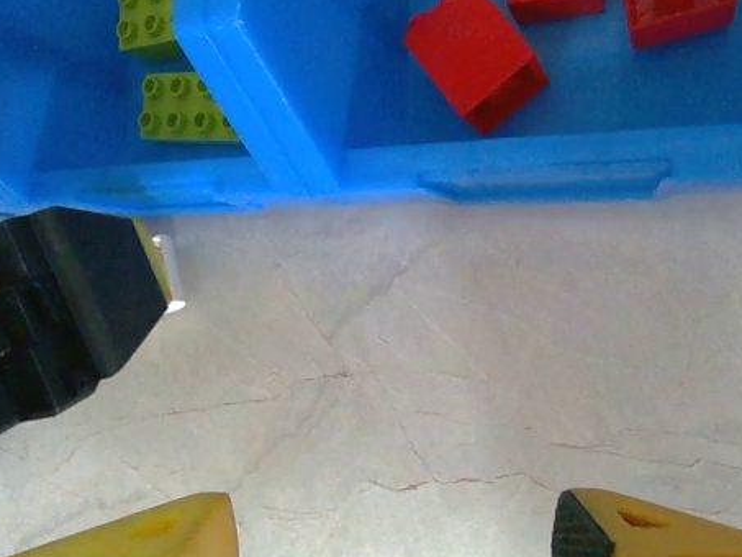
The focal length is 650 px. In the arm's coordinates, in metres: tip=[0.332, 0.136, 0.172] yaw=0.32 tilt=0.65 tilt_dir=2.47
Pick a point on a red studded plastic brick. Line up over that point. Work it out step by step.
Red studded plastic brick: pixel (467, 45)
Going straight down, the gripper lands at: (557, 405)
Offset right in the image ≈ -0.021 m
Offset up in the image ≈ 0.126 m
Image right, in the arm's axes = (cos(yaw), sin(yaw)) = (cos(0.32), sin(0.32)) = (0.949, 0.315)
Image up, in the arm's axes = (-sin(yaw), cos(yaw)) = (-0.315, 0.949)
Move = offset right × image right + offset up × image up = -0.021 × (0.949, 0.315) + 0.126 × (-0.315, 0.949) = (-0.060, 0.113) m
Goal = tip + move = (0.332, 0.136) + (-0.060, 0.113) = (0.272, 0.249) m
Distance to move = √((-0.060)² + 0.113²) = 0.128 m
Lined up before the move (within 0.02 m)? 0.128 ≥ 0.02, so no
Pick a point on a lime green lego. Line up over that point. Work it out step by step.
Lime green lego: pixel (148, 2)
Going straight down, the gripper lands at: (557, 405)
Offset right in the image ≈ -0.175 m
Offset up in the image ≈ 0.180 m
Image right, in the arm's axes = (cos(yaw), sin(yaw)) = (cos(0.32), sin(0.32)) = (0.949, 0.315)
Image up, in the arm's axes = (-sin(yaw), cos(yaw)) = (-0.315, 0.949)
Move = offset right × image right + offset up × image up = -0.175 × (0.949, 0.315) + 0.180 × (-0.315, 0.949) = (-0.223, 0.116) m
Goal = tip + move = (0.332, 0.136) + (-0.223, 0.116) = (0.109, 0.252) m
Distance to move = √((-0.223)² + 0.116²) = 0.251 m
Lined up before the move (within 0.02 m)? 0.251 ≥ 0.02, so no
